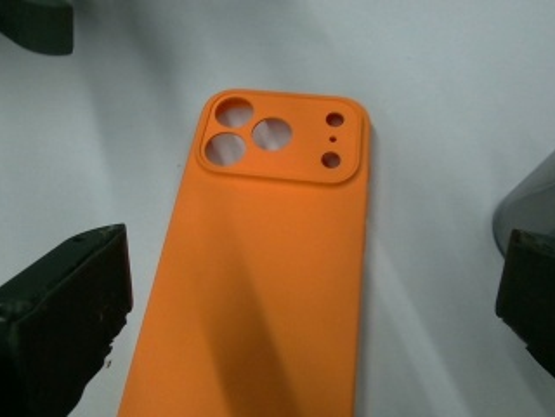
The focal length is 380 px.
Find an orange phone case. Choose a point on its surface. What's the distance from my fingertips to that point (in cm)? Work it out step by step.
Where the fingertips would meet: pixel (305, 230), depth ≈ 11.2 cm
Orange phone case: pixel (247, 350), depth ≈ 12.6 cm
Ahead = object depth - fingertip depth = 12.6 - 11.2 = 1.4 cm
Right of the fingertips ≈ -1.8 cm
Down from the fingertips ≈ 4.1 cm
Total distance = sqrt(ahead^2 + right^2 + down^2) = sqrt(1.4^2 + (-1.8)^2 + 4.1^2) = 4.7 cm
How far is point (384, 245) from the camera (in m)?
0.15
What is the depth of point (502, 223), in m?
0.15
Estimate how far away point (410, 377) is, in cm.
13.0
